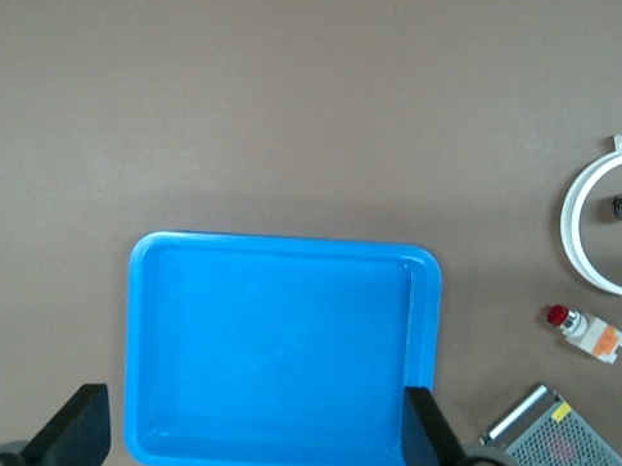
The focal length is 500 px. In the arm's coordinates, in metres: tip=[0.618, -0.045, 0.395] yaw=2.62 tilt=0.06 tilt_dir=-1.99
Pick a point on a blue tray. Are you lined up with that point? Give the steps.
Blue tray: pixel (275, 349)
Where the gripper would land: (280, 272)
Gap right in the picture ~ -0.008 m
Gap up in the picture ~ -0.089 m
Picture right, in the arm's axes = (cos(yaw), sin(yaw)) = (cos(2.62), sin(2.62)) = (-0.867, 0.498)
Picture up, in the arm's axes = (-sin(yaw), cos(yaw)) = (-0.498, -0.867)
Move = gap right * picture right + gap up * picture up = -0.008 * (-0.867, 0.498) + (-0.089) * (-0.498, -0.867) = (0.051, 0.073) m
Target = tip + move = (0.618, -0.045) + (0.051, 0.073) = (0.669, 0.028) m
Distance to move = sqrt(0.051**2 + 0.073**2) = 0.089 m
Lined up (within 0.02 m)? 0.089 >= 0.02, so no
